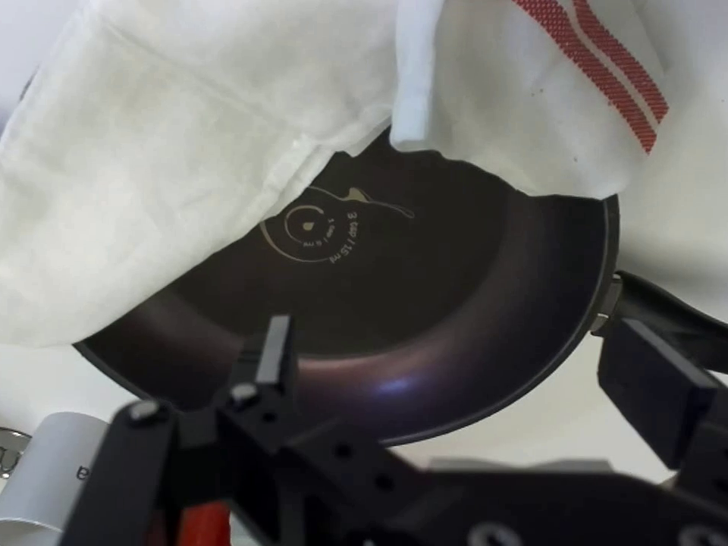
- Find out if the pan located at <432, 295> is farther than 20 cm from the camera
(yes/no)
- Yes.
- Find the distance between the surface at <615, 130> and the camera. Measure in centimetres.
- 23.2 cm.
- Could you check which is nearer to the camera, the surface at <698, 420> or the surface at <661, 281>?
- The surface at <698, 420>.
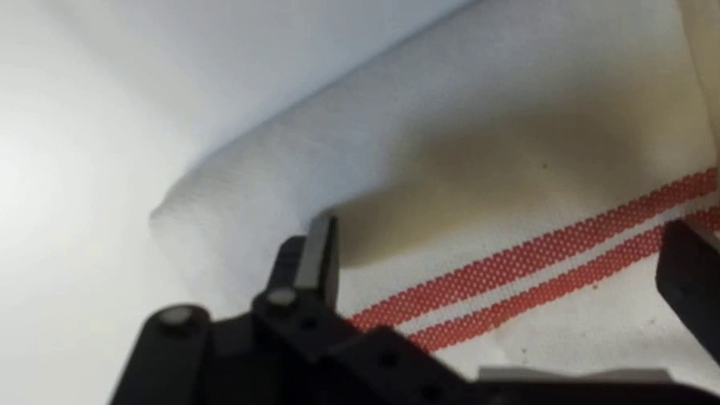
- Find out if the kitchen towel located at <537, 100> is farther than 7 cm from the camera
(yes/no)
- Yes.
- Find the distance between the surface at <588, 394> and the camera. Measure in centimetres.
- 9.3 cm.
